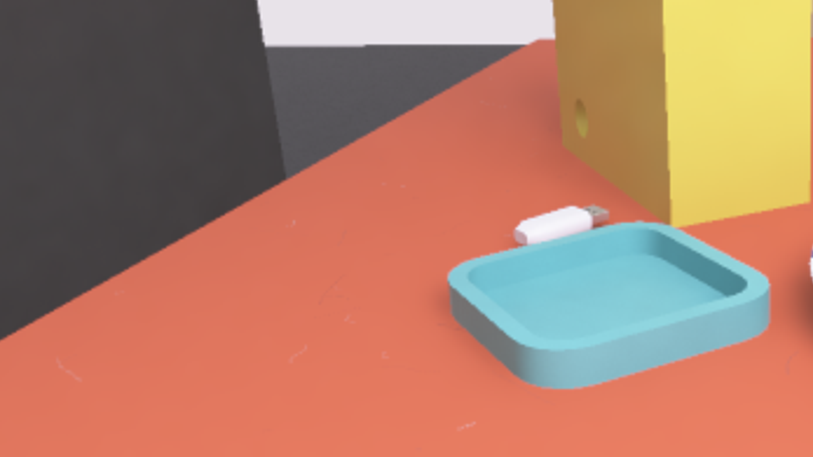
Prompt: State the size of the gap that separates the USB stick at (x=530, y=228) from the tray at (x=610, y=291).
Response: 0.027 m

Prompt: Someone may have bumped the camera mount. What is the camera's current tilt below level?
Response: 20 deg

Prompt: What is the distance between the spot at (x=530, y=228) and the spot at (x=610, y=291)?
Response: 0.071 m

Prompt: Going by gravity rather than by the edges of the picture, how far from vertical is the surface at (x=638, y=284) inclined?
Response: 90 deg

